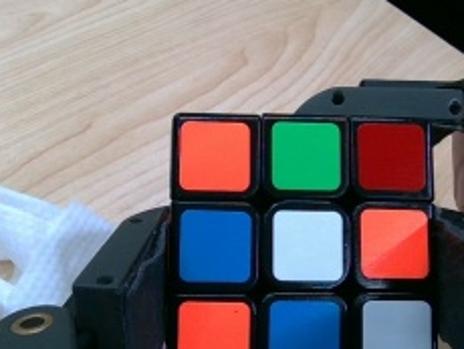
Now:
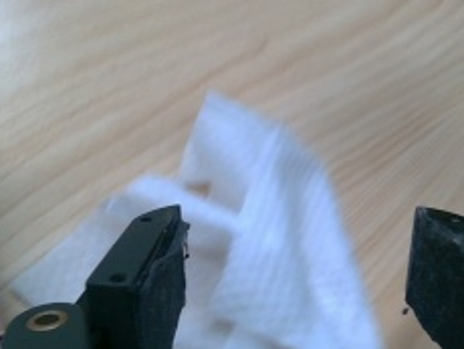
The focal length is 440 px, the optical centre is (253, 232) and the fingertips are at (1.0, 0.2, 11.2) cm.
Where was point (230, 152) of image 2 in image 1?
[17, 235]
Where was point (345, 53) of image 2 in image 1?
[167, 126]
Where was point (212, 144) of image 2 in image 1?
[2, 228]
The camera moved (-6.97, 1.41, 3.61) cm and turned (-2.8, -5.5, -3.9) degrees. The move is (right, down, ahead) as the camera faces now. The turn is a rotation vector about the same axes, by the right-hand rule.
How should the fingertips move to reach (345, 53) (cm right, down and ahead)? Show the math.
In image 1: (167, 126)
Lens distortion: small
With the camera's turn undone = (167, 126) rotated by (2.8, 5.5, 3.9) degrees = (217, 100)
Shift in x = 217 − 345 = -128 px
Pixels from centre = 217 − 253 = -36 px
Depth = (focal length × move right − pixels from centre × move ahead) / shift = (440 × (-6.97) − (-36) × 3.61) / (-128) = (-3066.8 − (-129.96)) / (-128) = -2936.84 / (-128) = 22.9 cm
Right of the camera = (x − centre x) × depth / focal length = (345 − 253) × 22.9 / 440 = 4.8 cm
Down from the camera = (y − centre y) × depth / focal length = (53 − 232) × 22.9 / 440 = -9.3 cm
Offset = (right, down, depth) − fingertips = (4.8, -9.3, 22.9) − (1.0, 0.2, 11.2) = (3.8, -9.5, 11.7) cm
Between the fingers? no
